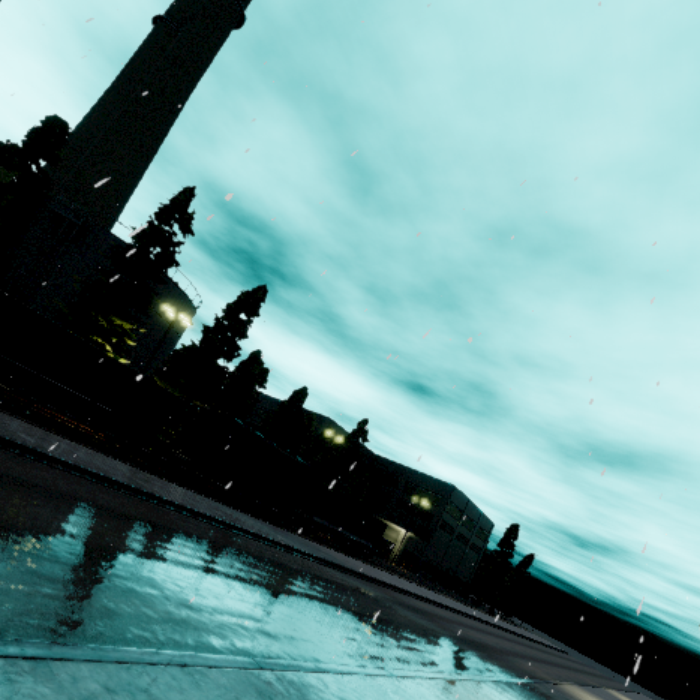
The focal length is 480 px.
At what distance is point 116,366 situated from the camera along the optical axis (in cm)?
2321

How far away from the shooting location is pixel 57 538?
881cm

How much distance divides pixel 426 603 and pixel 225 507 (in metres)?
21.1

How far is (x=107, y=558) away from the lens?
922cm

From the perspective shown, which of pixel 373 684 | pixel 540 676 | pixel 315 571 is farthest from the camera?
pixel 540 676

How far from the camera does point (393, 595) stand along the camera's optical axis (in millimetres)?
30868

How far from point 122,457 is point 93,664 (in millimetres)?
21724

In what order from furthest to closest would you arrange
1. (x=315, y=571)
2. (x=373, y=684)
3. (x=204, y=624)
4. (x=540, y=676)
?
(x=540, y=676) → (x=315, y=571) → (x=373, y=684) → (x=204, y=624)

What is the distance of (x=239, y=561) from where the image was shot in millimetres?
15798

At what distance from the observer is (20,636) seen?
5117 millimetres

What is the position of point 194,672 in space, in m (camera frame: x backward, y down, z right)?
(-5.96, 4.42, -2.13)

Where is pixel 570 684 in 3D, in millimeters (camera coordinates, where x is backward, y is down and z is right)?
(-31972, 23083, 14957)

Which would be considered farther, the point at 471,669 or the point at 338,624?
the point at 471,669

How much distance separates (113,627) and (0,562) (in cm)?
201

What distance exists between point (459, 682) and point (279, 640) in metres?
7.54

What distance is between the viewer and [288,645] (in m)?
9.97

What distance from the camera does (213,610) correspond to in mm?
9562

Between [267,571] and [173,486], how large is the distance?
31.6ft

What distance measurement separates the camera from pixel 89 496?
1348cm

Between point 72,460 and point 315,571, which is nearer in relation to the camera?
point 72,460

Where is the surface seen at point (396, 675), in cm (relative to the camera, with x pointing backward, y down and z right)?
(-1109, 802, 111)

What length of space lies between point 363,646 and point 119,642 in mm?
9283

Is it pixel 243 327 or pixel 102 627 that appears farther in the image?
pixel 243 327
